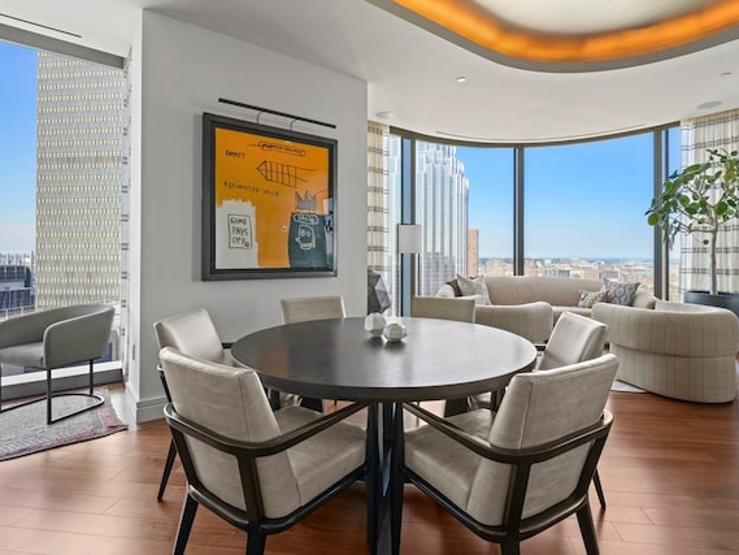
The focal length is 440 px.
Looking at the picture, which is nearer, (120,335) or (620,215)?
(120,335)

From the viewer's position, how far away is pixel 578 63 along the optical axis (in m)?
3.84

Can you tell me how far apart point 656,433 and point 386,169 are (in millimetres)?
4034

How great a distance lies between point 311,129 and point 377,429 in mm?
2831

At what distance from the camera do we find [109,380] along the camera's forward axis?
3.90 meters

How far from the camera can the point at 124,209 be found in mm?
3700

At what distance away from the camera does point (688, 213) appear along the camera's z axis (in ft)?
14.9

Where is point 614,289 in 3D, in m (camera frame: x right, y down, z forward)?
(2.94, 0.14, 5.15)

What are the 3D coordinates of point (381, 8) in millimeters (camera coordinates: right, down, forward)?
(80, -1795, 2933)

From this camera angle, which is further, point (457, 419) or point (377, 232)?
point (377, 232)

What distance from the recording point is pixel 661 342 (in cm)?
336

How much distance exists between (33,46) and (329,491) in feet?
12.7

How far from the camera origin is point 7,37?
10.7ft

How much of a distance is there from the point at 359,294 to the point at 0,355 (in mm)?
2645

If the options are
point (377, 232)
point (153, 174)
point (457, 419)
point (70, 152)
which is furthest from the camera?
point (377, 232)

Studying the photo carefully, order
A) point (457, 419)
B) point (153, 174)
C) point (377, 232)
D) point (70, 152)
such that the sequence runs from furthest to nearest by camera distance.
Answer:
point (377, 232) → point (70, 152) → point (153, 174) → point (457, 419)

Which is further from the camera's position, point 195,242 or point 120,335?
point 120,335

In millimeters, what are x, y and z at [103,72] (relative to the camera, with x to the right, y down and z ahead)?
(-2262, -1747, 3828)

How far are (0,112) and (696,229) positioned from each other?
6.66 meters

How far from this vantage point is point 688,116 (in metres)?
5.06

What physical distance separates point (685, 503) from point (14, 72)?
17.2 feet

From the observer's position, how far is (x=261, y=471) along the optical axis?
4.14 feet

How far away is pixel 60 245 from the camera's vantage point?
12.3 feet
